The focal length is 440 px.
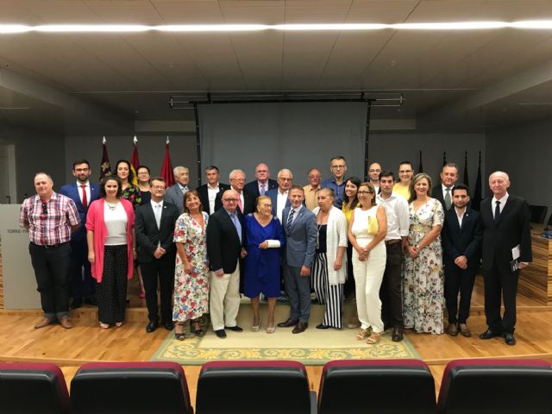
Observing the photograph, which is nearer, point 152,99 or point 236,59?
point 236,59

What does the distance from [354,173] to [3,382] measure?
20.0 ft

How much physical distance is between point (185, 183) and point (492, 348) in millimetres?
3313

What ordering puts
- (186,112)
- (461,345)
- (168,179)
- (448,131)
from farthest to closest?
(448,131) → (186,112) → (168,179) → (461,345)

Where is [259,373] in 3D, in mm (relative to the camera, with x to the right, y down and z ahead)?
(-55, 548, 1451)

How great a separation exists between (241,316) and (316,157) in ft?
11.1

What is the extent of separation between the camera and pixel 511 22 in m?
3.90

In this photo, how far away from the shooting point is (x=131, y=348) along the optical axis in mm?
3842

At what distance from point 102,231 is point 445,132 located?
29.3 ft

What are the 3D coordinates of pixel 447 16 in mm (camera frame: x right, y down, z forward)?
(1445, -1605, 3729)

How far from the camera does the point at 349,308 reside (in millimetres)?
4531

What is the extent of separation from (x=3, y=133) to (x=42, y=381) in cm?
868

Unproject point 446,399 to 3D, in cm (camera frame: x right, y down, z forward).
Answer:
(58, 66, 151)

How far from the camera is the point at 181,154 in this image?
11297mm

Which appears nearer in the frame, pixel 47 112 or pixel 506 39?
pixel 506 39

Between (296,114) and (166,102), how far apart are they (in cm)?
239

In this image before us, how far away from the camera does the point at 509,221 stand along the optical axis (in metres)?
3.76

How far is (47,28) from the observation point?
3941 mm

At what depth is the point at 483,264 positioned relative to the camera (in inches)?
155

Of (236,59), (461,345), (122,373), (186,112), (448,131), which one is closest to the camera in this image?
(122,373)

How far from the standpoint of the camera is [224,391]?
1.47 m

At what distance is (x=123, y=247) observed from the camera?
4195 mm

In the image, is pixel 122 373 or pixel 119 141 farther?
pixel 119 141
